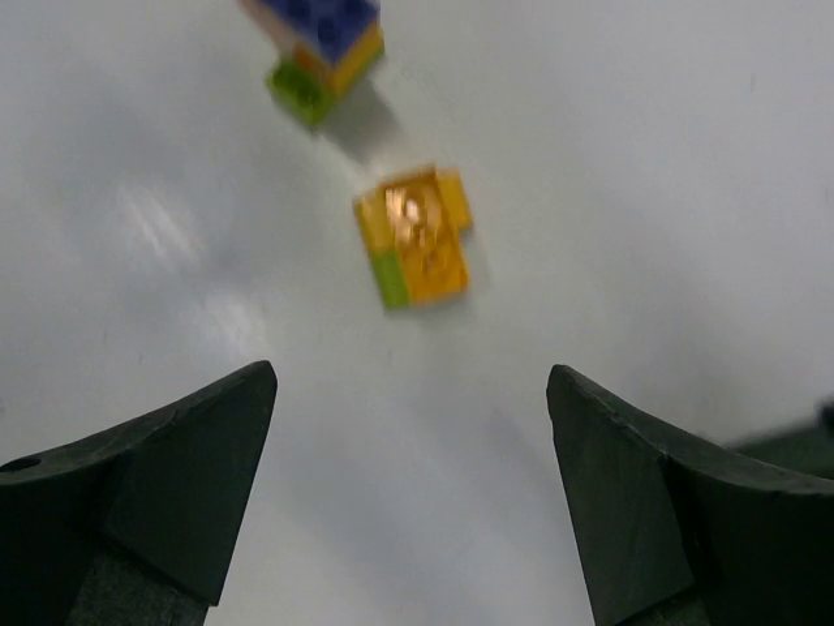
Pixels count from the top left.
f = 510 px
In this shot, the vertical image direction of the lime green lego located at (291, 85) with respect to the lime green brick located at (386, 264) is up.
Seen from the camera, the offset of the small lego located at (412, 218) from the lime green brick located at (386, 264) is 1.4 centimetres to the right, 2.1 centimetres up and 1.6 centimetres back.
Centring the lime green lego located at (291, 85) horizontally in the photo means moving it to the right.
